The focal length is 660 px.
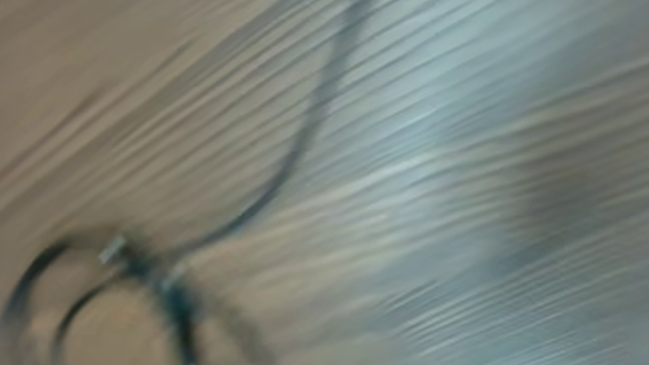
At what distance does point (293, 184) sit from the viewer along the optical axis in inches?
15.90

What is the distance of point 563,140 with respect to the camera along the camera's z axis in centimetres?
35.8

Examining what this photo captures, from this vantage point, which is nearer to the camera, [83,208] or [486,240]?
[486,240]

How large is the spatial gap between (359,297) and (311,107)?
0.392ft

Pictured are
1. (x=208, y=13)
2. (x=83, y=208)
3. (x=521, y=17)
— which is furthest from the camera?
(x=83, y=208)

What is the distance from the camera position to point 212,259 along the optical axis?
16.76 inches

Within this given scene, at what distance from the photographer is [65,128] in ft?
1.445

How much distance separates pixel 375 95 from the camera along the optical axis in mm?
382

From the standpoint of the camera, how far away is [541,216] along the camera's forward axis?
1.202ft

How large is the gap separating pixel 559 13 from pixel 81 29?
0.961 ft

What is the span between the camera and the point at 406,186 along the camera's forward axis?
38.5 cm

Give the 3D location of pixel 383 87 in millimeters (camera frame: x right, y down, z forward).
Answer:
(35, -55, 380)

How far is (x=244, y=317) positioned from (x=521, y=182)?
0.194m

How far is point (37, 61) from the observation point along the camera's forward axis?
1.441 ft

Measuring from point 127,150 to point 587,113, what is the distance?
0.283 meters

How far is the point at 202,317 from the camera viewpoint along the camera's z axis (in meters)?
0.434

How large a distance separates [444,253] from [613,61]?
0.143 m

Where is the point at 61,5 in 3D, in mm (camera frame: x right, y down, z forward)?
(-167, -113, 429)

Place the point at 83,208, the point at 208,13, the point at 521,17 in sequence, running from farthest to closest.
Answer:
the point at 83,208 → the point at 208,13 → the point at 521,17

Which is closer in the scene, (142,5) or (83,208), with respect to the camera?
(142,5)

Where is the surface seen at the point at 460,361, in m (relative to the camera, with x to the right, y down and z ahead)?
(0.083, 0.109, 0.391)

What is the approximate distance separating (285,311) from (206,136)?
0.397ft
